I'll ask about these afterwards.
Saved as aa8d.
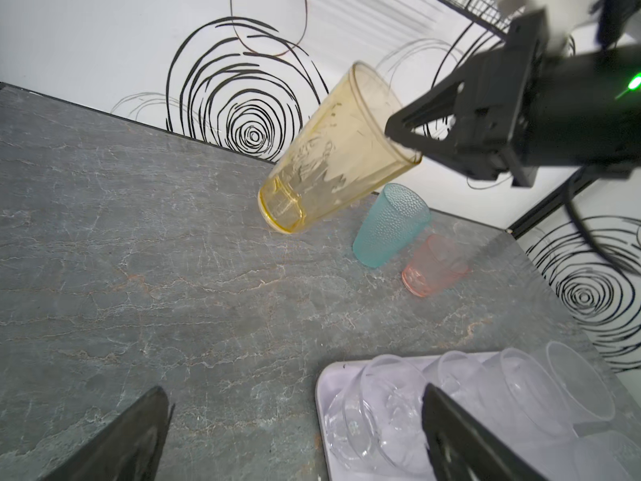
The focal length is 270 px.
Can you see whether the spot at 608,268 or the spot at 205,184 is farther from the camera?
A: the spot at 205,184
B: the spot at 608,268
B
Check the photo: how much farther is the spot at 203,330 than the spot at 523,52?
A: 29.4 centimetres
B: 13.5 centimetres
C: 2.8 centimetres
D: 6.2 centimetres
B
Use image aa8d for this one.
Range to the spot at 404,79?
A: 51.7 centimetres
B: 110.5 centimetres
A
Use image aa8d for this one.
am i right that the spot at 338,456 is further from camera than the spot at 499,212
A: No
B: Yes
A
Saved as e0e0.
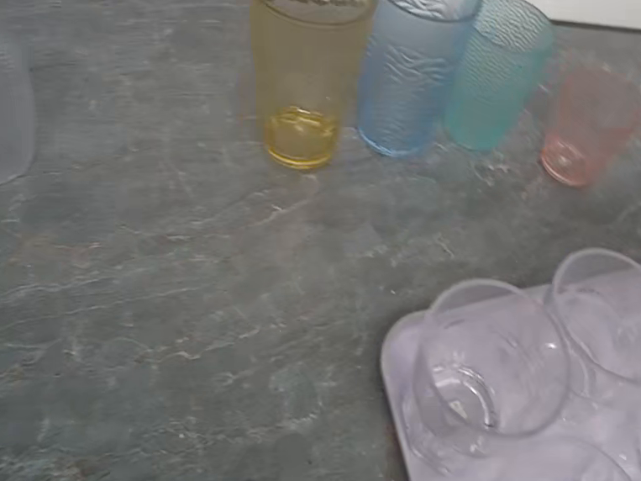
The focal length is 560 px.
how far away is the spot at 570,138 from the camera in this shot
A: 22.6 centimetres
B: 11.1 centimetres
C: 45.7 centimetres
C
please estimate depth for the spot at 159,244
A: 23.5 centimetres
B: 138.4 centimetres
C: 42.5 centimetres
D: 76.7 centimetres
C
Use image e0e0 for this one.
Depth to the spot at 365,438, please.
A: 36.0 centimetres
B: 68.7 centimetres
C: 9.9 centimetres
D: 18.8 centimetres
A
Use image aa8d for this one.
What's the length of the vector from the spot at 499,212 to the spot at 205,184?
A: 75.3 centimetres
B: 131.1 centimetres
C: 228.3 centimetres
A
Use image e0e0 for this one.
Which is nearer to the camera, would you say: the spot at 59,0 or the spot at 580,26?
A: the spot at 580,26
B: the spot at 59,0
B
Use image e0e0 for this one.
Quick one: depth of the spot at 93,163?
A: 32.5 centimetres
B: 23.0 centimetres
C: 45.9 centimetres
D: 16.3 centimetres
C
